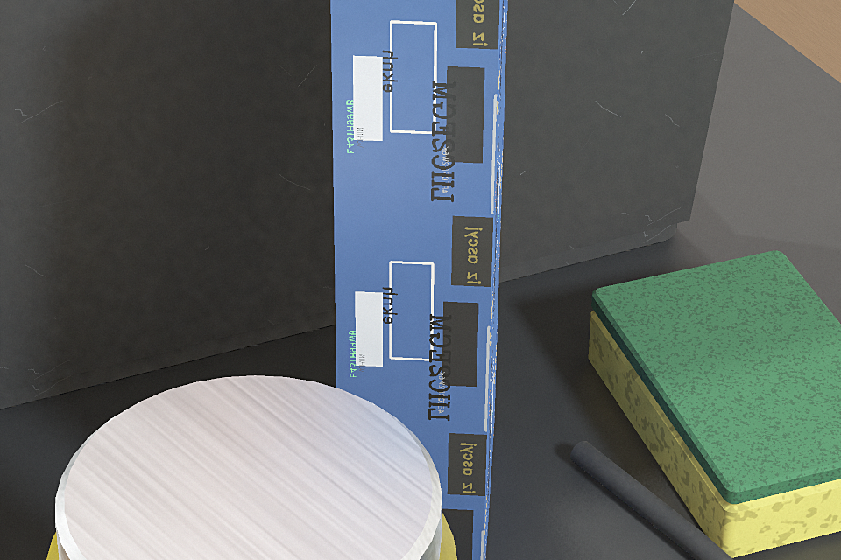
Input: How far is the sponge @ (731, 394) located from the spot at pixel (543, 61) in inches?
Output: 4.1 inches.
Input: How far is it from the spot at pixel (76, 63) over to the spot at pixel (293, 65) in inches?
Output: 2.4 inches.
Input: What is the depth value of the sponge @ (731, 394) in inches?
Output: 27.2 inches.
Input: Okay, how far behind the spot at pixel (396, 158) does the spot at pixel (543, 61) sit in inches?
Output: 5.7 inches.
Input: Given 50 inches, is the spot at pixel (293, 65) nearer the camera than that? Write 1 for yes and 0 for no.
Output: 1
